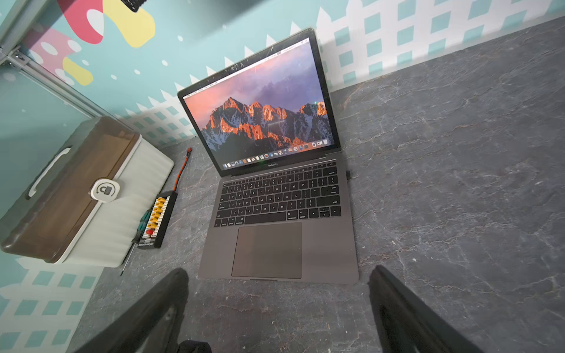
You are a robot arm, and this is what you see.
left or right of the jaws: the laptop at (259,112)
Left

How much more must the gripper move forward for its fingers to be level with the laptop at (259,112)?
0.346 m

